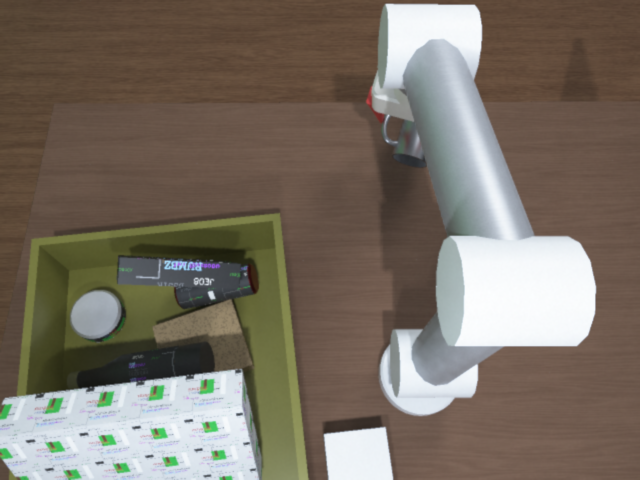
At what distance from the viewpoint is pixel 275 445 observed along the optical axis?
85.1cm

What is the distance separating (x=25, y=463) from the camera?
646 mm

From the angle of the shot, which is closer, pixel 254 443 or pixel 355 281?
pixel 254 443

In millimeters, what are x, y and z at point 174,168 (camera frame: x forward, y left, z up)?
(1052, 287, 141)

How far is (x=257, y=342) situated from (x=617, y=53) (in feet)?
6.097

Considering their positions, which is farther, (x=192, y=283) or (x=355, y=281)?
(x=355, y=281)

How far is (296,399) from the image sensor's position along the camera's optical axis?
0.766 metres

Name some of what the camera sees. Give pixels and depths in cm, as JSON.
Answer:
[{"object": "can", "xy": [97, 316], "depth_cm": 89.2}]

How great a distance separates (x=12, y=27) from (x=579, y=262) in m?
2.221

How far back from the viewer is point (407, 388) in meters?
0.755

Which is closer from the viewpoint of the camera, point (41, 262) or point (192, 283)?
point (192, 283)

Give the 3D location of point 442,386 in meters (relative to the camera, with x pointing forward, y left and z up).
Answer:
(0.755, -0.173, -0.207)

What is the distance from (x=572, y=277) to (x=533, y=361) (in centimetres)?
52.6

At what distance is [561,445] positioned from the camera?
0.862 meters

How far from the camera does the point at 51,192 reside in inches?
40.38

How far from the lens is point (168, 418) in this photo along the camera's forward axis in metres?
0.625

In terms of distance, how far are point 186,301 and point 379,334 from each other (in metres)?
0.334

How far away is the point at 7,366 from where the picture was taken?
89.4 centimetres
